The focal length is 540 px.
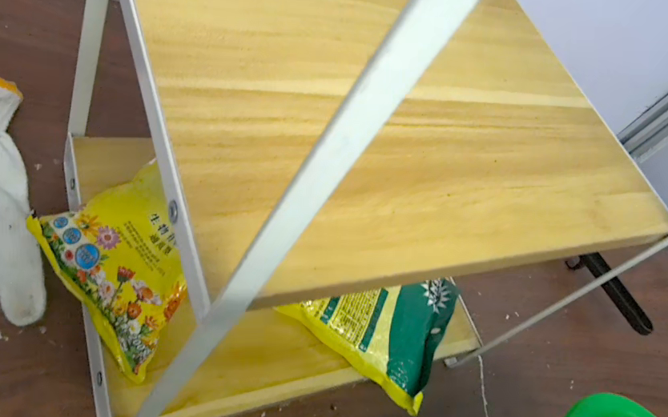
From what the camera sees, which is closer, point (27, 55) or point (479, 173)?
point (479, 173)

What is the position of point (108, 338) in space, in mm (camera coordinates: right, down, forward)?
(-128, 69, 295)

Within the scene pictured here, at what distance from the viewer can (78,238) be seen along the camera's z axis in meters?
0.30

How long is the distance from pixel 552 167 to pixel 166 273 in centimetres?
22.2

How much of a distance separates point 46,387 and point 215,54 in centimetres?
22.0

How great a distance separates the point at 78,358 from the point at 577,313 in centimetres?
49.3

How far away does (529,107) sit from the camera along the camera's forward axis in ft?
1.07

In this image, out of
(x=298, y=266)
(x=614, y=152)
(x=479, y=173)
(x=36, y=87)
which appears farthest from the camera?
(x=36, y=87)

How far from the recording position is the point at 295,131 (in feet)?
0.72

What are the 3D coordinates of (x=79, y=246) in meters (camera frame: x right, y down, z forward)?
(-0.150, 0.021, 0.302)

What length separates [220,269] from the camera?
17.0 centimetres

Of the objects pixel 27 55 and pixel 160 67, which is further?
pixel 27 55

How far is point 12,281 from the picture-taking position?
1.037 feet

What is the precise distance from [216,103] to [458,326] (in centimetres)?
31.2

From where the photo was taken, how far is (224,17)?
23.6cm

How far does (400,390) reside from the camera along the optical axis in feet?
1.24

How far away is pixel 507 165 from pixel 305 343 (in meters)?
0.18

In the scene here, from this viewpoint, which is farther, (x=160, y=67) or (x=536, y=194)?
(x=536, y=194)

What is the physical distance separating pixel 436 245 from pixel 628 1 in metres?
0.62

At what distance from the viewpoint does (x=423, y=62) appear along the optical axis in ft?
0.30

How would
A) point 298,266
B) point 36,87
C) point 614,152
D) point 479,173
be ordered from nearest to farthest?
point 298,266, point 479,173, point 614,152, point 36,87

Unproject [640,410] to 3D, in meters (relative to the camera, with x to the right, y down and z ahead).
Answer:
(0.208, 0.130, 0.409)

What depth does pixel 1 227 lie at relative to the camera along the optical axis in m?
0.32
